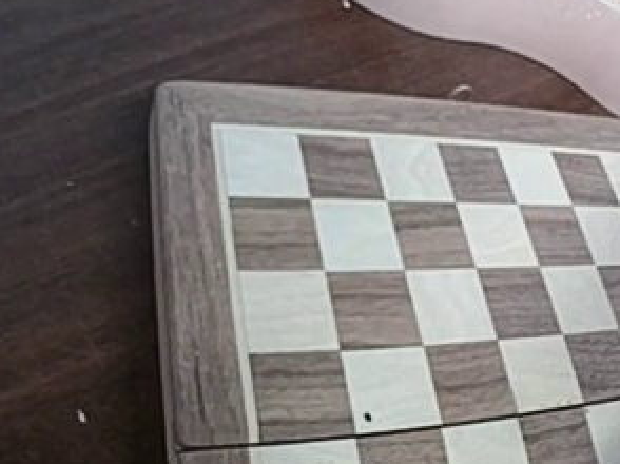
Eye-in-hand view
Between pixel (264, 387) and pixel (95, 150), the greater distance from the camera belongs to pixel (95, 150).
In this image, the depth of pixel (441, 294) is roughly two hundred fifty-three millimetres.
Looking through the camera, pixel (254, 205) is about two hundred fifty millimetres away.
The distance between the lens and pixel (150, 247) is two hundred fifty-seven millimetres.
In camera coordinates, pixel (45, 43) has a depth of two hundred ninety-two millimetres.
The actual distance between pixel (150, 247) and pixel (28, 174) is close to fifty-seven millimetres.
